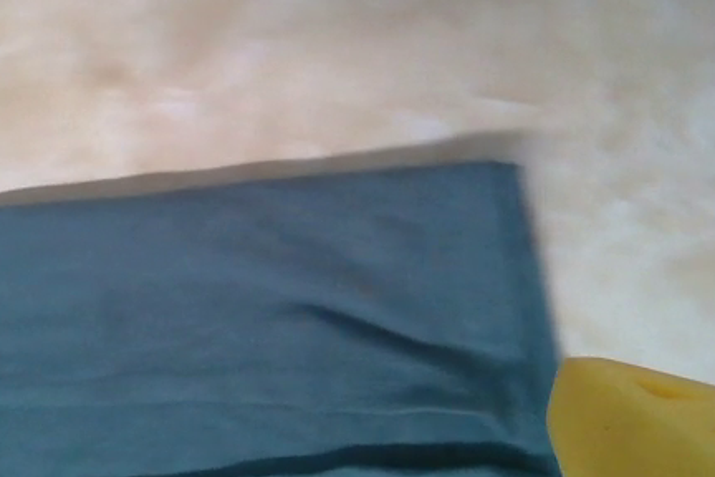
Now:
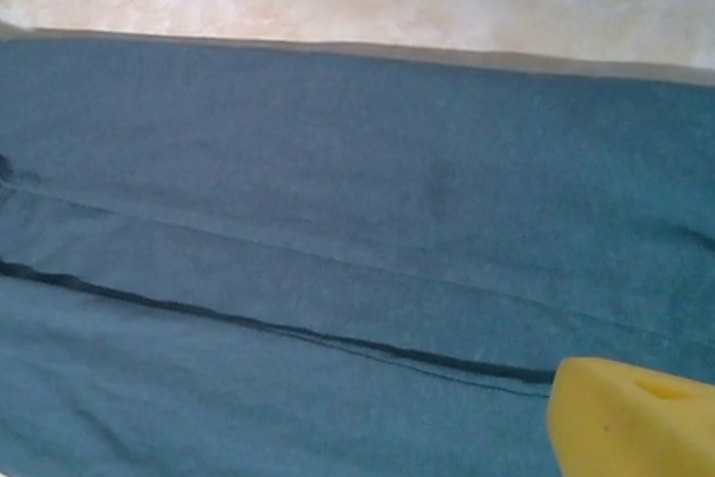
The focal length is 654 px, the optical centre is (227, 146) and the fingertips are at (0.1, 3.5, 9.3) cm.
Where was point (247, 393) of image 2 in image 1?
out of view
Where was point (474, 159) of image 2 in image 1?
[135, 282]
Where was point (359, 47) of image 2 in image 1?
[24, 193]
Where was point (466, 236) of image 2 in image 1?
[142, 355]
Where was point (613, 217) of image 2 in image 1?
[250, 308]
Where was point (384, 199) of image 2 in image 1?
[70, 337]
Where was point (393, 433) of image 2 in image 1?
out of view
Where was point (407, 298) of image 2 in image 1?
[108, 429]
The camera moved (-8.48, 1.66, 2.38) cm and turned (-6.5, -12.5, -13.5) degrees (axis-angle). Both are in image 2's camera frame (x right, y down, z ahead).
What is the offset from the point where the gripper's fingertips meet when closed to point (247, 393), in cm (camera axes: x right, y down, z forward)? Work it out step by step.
In image 1: out of view, so can't triangulate
Depth ≈ 29.0 cm
Right of the camera = (x - centre x) · depth / focal length = (247 - 227) · 29.0 / 654 = 0.9 cm
Down from the camera = (y - centre y) · depth / focal length = (393 - 146) · 29.0 / 654 = 11.0 cm
From the fingertips = (right, down, depth) - fingertips = (0.9, 11.0, 29.0) - (0.1, 3.5, 9.3) = (0.8, 7.5, 19.7) cm
Would closing now pinch that exact spot? no
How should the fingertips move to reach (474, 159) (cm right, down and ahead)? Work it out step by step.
In image 1: (135, 282)
Lens distortion: small
With the camera's turn undone = (135, 282) rotated by (6.5, 12.5, 13.5) degrees = (258, 198)
Shift in x = 258 - 474 = -216 px
Pixels from centre = 258 - 227 = 31 px
Depth = (focal length · move right - pixels from centre · move ahead) / shift = (654 · (-8.48) - 31 · 2.38) / (-216) = (-5545.92 - 73.78) / (-216) = -5619.7 / (-216) = 26.0 cm
Right of the camera = (x - centre x) · depth / focal length = (474 - 227) · 26.0 / 654 = 9.8 cm
Down from the camera = (y - centre y) · depth / focal length = (159 - 146) · 26.0 / 654 = 0.5 cm
From the fingertips = (right, down, depth) - fingertips = (9.8, 0.5, 26.0) - (0.1, 3.5, 9.3) = (9.7, -3.0, 16.7) cm
Would closing now pinch that exact spot? no
